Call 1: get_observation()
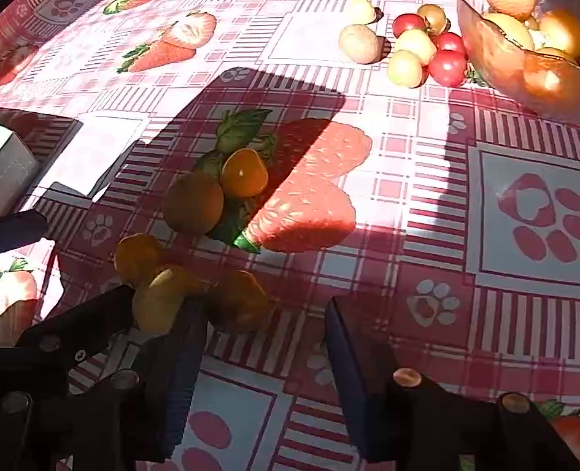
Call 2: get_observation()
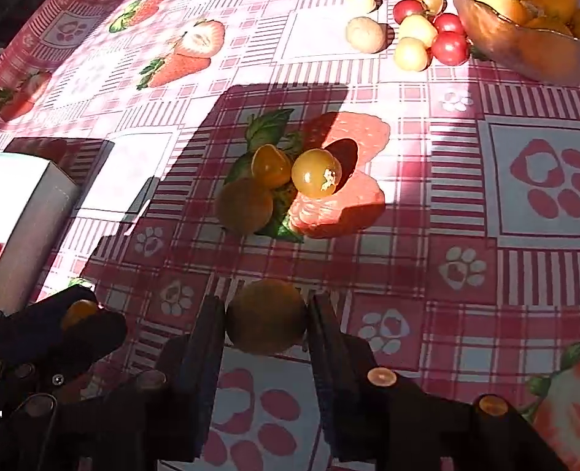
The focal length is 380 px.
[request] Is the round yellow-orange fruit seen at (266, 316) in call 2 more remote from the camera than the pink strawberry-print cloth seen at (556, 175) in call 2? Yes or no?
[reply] No.
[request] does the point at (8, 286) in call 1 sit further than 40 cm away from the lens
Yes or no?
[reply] No.
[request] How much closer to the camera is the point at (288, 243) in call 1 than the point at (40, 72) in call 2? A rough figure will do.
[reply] 22 cm.
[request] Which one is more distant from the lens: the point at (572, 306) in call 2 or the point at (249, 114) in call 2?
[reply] The point at (249, 114) in call 2.
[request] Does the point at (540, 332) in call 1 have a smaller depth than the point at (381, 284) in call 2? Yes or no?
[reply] Yes.
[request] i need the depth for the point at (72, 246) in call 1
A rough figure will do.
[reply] ~17 cm.
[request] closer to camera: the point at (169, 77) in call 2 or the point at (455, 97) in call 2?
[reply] The point at (455, 97) in call 2.
